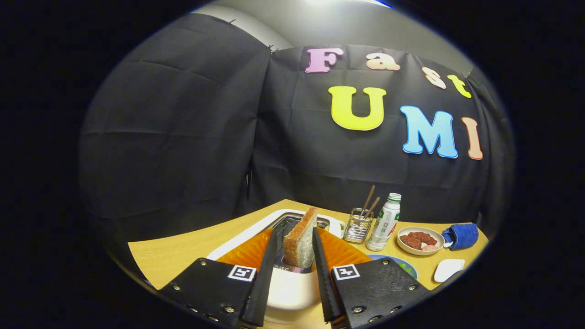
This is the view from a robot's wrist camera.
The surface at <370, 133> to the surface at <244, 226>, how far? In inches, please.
roughly 29.0 in
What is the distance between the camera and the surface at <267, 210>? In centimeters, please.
roughly 66.1 cm
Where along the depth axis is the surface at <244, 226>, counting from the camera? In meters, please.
roughly 0.479 m
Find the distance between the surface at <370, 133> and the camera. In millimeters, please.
roughly 649 mm
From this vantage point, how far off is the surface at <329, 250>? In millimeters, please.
roughly 93 mm
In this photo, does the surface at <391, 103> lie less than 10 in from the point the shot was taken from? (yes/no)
no
